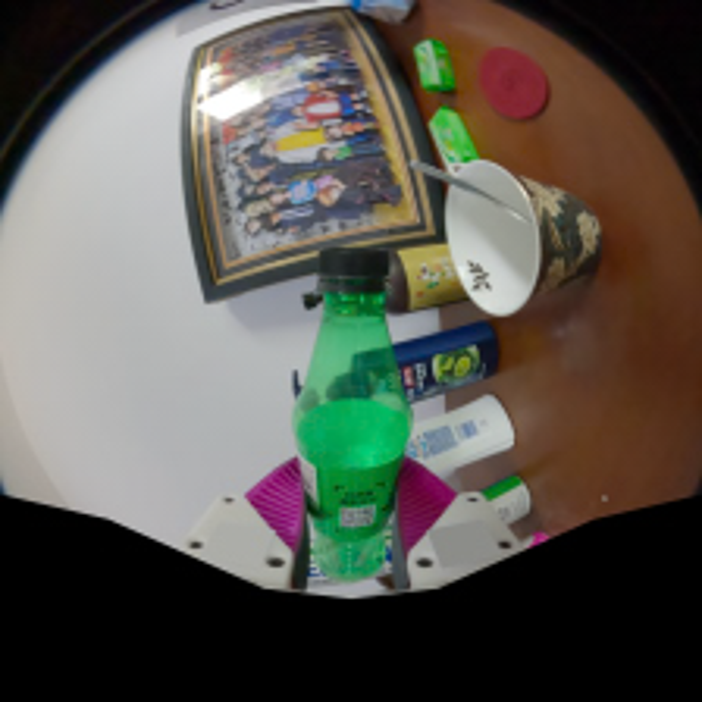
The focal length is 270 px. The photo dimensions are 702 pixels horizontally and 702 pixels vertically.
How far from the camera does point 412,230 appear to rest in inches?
12.91

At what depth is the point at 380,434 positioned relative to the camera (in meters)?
0.097

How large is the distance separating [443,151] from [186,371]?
518mm

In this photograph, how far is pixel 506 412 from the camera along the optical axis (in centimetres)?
30.3

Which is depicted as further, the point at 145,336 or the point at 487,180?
the point at 145,336

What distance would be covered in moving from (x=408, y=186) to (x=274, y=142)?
20.0cm

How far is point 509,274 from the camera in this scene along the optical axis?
165 mm

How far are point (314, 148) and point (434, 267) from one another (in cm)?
23.1

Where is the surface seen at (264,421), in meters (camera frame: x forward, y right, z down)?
(0.483, -0.162, 0.133)

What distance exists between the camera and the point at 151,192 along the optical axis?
322mm

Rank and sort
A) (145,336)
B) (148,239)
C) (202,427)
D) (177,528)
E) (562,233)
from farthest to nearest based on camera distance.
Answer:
1. (177,528)
2. (202,427)
3. (145,336)
4. (148,239)
5. (562,233)

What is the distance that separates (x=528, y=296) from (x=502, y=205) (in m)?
0.074

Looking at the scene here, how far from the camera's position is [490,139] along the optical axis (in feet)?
0.588

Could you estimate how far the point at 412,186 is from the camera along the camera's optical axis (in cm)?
31.0

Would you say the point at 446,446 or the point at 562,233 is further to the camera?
the point at 446,446

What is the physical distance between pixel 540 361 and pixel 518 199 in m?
0.172

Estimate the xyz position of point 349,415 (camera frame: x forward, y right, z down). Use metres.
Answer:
(0.096, -0.001, 0.023)

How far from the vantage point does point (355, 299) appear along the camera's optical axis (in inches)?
3.62

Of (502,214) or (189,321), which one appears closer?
(502,214)

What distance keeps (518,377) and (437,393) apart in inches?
3.91

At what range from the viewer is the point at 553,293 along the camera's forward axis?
18.6 centimetres

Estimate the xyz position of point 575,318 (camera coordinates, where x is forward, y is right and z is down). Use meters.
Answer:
(0.166, 0.183, -0.026)

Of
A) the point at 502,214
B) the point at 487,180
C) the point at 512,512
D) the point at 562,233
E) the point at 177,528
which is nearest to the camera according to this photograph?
the point at 562,233
